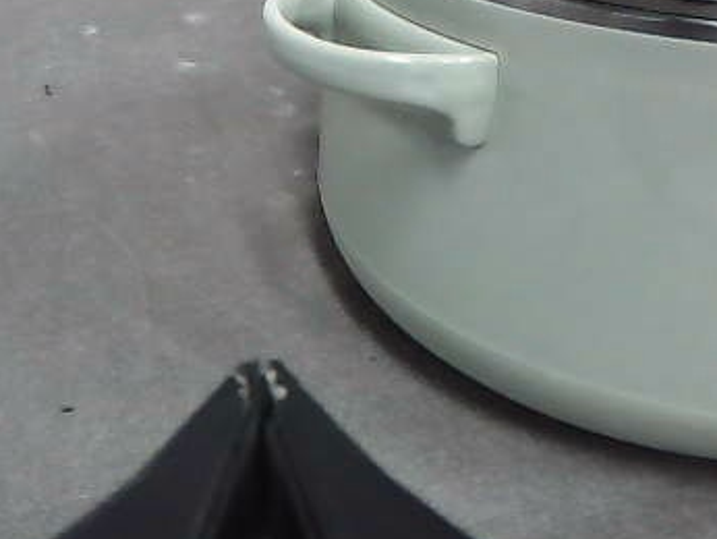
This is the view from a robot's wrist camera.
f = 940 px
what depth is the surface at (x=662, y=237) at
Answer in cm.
Looks like 22.6 cm.
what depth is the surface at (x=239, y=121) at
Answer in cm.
Somewhere near 45.7 cm.
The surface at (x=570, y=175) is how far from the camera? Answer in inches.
I'd estimate 9.0 in.
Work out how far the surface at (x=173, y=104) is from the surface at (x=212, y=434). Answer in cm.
It comes to 38.8 cm.
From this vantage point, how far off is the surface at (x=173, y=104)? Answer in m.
0.472 m.
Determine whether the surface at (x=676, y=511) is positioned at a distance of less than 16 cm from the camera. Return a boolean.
False
